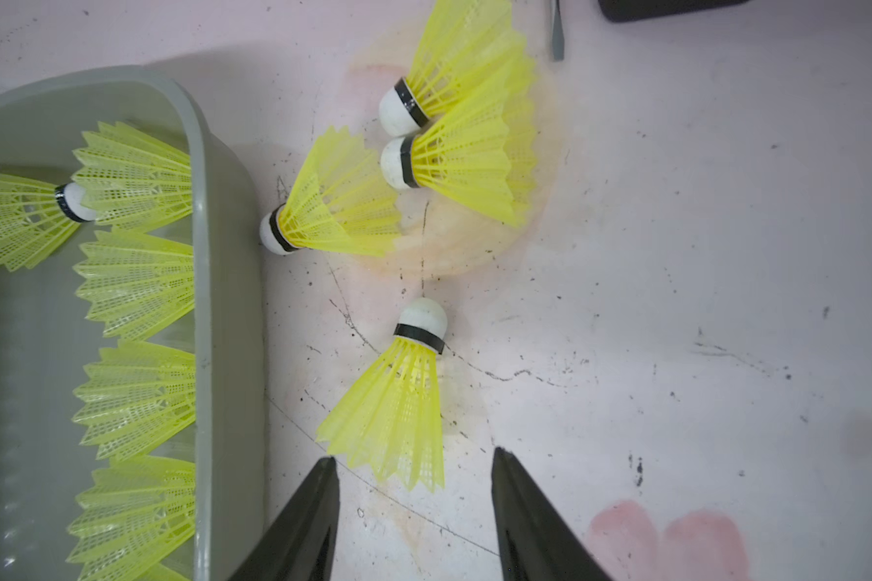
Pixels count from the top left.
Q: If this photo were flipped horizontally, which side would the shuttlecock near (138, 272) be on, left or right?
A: right
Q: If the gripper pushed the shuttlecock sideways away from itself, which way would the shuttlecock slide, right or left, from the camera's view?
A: left
